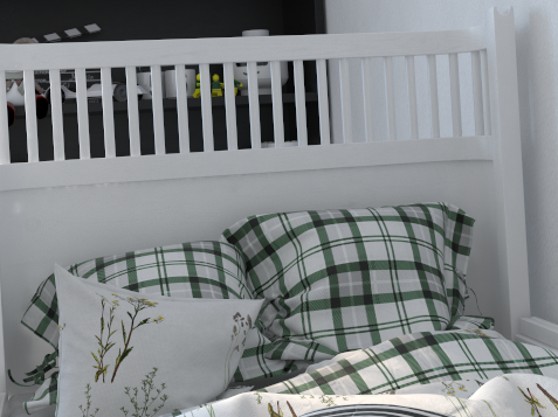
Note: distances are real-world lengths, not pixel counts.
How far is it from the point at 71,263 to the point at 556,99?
0.63m

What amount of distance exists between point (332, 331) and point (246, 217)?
191mm

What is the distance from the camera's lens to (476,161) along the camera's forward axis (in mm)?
1374

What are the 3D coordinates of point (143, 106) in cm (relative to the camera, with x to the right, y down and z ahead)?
(-29, -22, 220)

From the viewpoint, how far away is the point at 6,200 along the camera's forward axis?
127 centimetres

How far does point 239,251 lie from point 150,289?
16cm

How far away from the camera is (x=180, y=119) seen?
1.32 m

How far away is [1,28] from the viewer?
245cm

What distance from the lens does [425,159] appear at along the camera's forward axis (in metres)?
1.39

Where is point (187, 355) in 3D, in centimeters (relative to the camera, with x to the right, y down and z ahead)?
(-9, 15, 106)

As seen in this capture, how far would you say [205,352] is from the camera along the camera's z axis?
1.07m

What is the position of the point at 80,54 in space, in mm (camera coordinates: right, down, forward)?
(-245, -191, 1286)

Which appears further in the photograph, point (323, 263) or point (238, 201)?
point (238, 201)

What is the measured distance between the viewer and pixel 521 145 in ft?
4.40

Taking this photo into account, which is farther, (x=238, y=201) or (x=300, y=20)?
(x=300, y=20)

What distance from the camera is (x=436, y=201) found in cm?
140

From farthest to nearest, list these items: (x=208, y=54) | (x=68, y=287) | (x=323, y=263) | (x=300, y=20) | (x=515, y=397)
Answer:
(x=300, y=20), (x=208, y=54), (x=323, y=263), (x=68, y=287), (x=515, y=397)

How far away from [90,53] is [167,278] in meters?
0.32

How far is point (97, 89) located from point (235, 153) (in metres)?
1.00

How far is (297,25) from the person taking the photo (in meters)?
2.43

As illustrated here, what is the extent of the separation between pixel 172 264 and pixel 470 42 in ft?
1.64

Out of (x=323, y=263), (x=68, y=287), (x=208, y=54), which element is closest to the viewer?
(x=68, y=287)

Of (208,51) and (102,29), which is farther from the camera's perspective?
(102,29)
